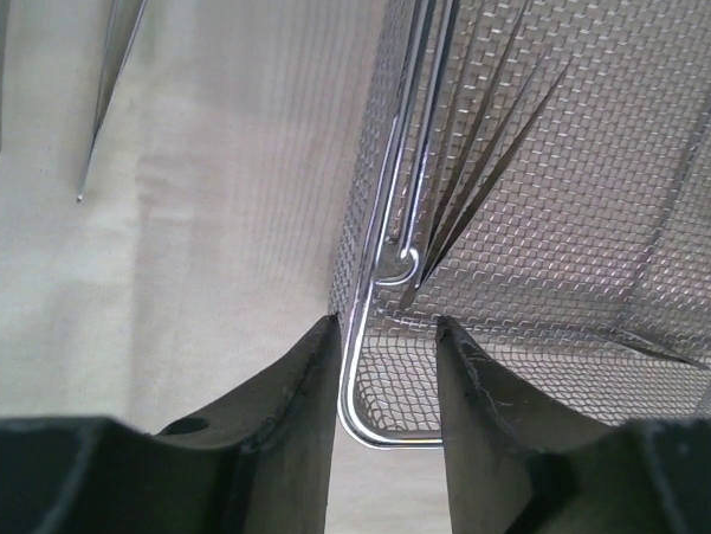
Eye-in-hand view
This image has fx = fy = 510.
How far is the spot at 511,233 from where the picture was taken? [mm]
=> approx. 245 mm
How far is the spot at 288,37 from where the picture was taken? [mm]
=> approx. 193 mm
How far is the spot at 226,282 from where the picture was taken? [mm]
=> approx. 225 mm
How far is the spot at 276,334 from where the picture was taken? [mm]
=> approx. 240 mm
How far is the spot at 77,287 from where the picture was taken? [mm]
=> approx. 213 mm
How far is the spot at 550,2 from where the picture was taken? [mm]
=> approx. 206 mm
